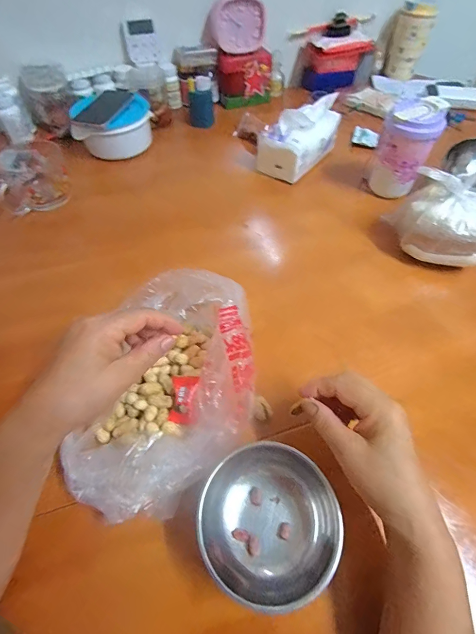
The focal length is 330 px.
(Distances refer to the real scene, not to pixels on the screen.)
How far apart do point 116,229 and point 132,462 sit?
0.435 meters

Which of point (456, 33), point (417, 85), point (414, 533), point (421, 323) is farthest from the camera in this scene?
point (456, 33)

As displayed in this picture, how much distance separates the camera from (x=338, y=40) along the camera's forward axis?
88.0cm

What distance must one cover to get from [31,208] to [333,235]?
0.537 meters

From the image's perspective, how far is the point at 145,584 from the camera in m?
0.283

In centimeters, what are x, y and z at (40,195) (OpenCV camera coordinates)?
(-34.6, -21.2, 57.1)

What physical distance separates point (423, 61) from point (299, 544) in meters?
1.398

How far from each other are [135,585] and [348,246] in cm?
50.4

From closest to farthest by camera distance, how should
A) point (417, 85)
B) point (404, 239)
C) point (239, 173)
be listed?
point (404, 239)
point (239, 173)
point (417, 85)

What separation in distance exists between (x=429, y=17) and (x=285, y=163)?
680mm

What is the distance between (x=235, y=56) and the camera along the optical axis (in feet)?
2.607

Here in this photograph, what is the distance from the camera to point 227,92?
0.873 metres

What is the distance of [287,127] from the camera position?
59.9cm

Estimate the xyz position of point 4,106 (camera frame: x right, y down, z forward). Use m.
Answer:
(-0.511, -0.460, 0.712)

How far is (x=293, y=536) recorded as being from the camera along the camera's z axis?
11.32 inches

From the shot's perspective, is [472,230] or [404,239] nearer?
[472,230]

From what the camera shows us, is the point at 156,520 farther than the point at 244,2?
No

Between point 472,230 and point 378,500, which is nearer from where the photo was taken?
point 378,500

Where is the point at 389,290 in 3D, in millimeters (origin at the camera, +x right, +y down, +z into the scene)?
(221, -39, 476)

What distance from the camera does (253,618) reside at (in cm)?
27.0

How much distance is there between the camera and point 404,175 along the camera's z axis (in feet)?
1.864

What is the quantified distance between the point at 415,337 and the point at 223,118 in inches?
28.61

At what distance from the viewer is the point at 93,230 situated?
1.956ft
